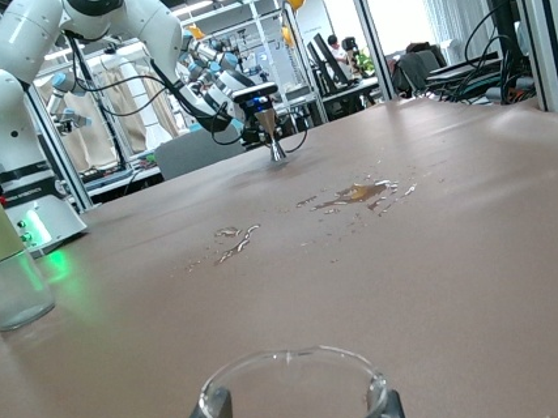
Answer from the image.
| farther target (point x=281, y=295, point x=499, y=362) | Point x=281, y=295. |
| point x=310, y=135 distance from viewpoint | 64.2 in. |
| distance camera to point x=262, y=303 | 17.3 in. |
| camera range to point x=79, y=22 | 47.8 in. |
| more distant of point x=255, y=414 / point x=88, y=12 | Point x=88, y=12. |
